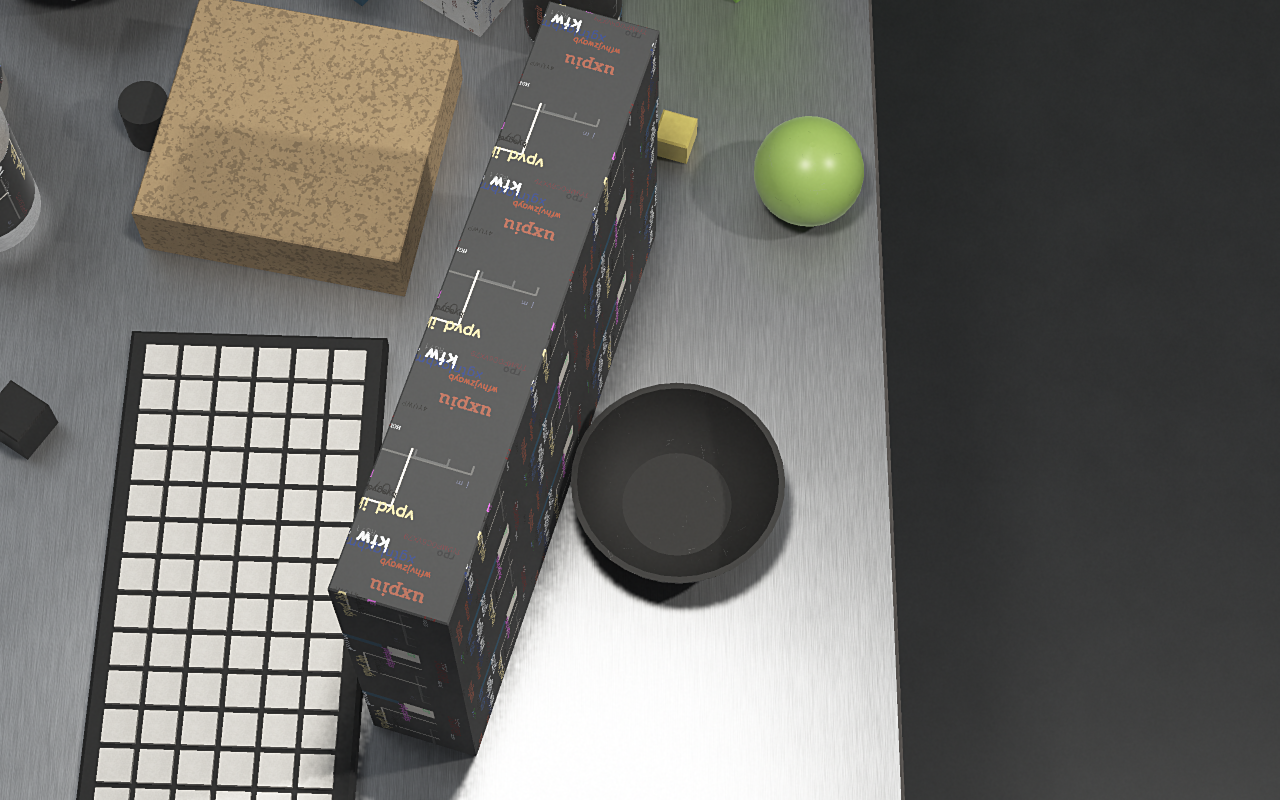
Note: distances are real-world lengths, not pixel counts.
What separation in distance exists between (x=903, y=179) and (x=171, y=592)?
1078mm

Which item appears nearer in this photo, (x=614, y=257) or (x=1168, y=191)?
(x=614, y=257)

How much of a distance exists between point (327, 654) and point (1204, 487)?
1040 mm

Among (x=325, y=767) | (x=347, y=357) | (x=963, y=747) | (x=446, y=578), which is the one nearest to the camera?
(x=446, y=578)

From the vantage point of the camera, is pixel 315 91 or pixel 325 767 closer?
pixel 325 767

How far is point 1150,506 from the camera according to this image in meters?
2.050

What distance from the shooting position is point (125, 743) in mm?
1199

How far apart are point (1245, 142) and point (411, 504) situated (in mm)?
1320

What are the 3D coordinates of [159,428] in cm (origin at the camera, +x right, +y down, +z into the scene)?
(-23.9, 1.4, 126.0)

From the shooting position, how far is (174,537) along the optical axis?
1.237 m

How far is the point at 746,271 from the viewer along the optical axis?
1.314 meters

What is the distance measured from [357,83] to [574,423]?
22.7cm

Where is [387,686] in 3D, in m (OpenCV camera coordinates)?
(-0.114, 0.129, 1.143)

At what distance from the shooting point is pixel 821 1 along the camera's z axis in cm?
137.8

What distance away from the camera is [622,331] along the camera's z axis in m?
1.299

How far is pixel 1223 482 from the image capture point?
6.754 feet

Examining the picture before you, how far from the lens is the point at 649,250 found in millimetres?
1314
